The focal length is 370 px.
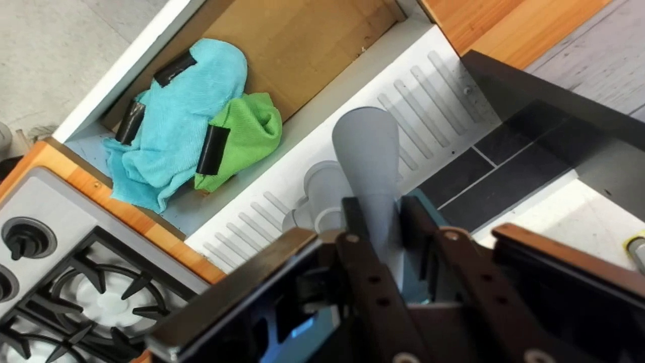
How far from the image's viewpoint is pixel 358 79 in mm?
359

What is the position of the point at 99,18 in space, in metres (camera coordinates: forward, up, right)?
(0.812, 0.359, -0.488)

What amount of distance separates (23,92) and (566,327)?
1.12 metres

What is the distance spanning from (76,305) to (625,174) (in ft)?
1.60

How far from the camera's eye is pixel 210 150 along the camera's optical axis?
1.176 feet

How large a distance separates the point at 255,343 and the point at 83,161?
0.35 meters

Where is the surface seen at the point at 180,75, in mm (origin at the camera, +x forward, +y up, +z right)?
(387, 111, -148)

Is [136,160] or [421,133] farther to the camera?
[136,160]

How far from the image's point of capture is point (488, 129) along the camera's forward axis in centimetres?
35.7

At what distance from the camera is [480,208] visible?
0.30 m

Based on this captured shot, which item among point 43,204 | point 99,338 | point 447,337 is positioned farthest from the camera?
point 99,338

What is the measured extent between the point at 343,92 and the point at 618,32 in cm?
21.8

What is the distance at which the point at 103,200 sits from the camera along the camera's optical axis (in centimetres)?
37.2

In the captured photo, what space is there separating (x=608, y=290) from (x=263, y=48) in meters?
0.37

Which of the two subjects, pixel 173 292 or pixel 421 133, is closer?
pixel 421 133

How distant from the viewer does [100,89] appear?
13.15 inches

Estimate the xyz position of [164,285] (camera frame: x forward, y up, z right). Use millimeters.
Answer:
(399, -112, -170)

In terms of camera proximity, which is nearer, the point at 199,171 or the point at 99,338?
the point at 199,171

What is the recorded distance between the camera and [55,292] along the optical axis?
385 millimetres

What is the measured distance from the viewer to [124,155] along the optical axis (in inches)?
15.46

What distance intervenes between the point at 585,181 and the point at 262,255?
0.26 metres

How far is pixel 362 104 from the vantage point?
0.34 m

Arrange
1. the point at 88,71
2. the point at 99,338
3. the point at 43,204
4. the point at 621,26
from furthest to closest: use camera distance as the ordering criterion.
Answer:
the point at 88,71
the point at 99,338
the point at 43,204
the point at 621,26
